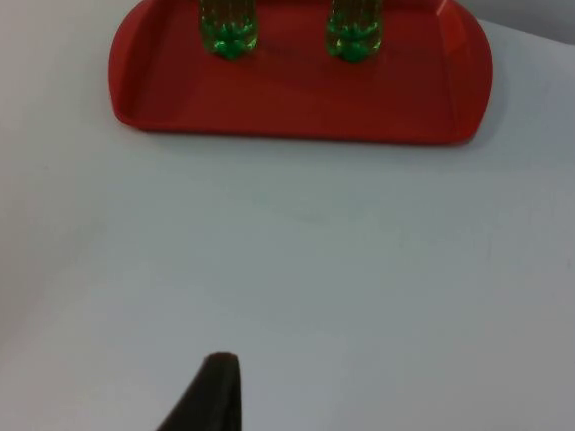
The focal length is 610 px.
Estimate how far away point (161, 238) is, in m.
0.511
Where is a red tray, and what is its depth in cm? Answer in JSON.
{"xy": [422, 92], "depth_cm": 62.2}
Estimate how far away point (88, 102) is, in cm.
63.0
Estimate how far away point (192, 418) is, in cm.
8.5
